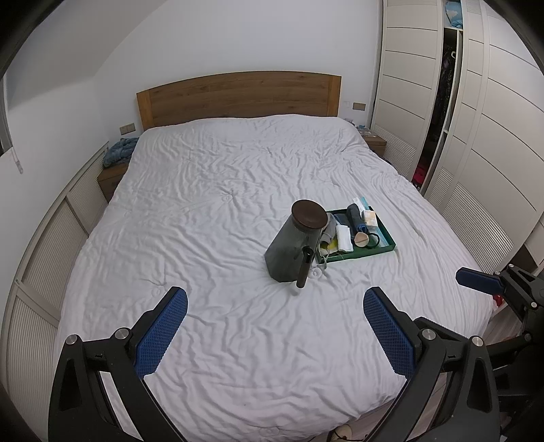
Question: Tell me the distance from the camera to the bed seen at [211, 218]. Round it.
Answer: about 29 inches

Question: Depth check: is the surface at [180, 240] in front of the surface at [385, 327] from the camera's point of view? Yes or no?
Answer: no

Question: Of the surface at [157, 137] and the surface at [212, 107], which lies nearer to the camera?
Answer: the surface at [157, 137]

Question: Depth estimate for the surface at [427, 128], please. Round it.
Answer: about 47 inches

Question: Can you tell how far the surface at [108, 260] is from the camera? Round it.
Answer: about 22 inches

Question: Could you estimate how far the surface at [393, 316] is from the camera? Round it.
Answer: about 3 inches

